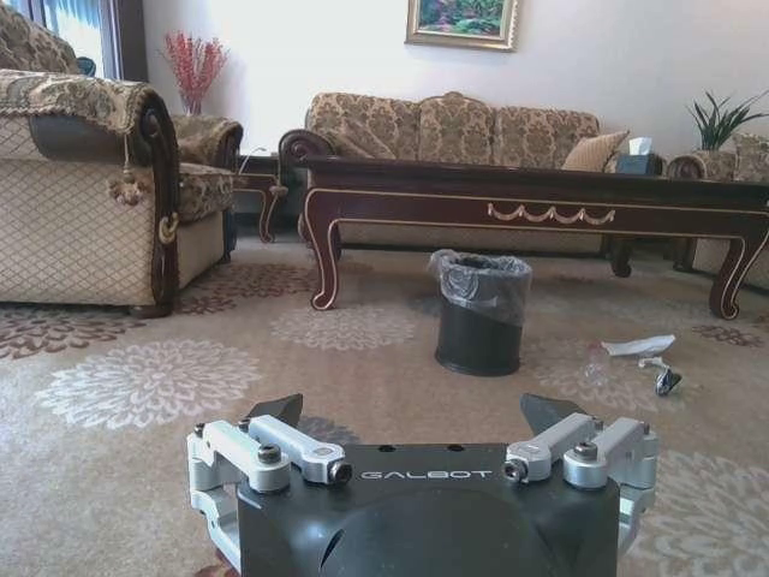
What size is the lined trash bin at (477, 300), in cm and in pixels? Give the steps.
True size ≈ 31.9 cm
Edge pixels: (470, 373), (482, 256)
Size in pixels = sqrt((482 - 470)^2 + (373 - 256)^2) = 118 px
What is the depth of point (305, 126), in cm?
325.5
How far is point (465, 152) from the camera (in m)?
3.255
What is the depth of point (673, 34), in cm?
347.5
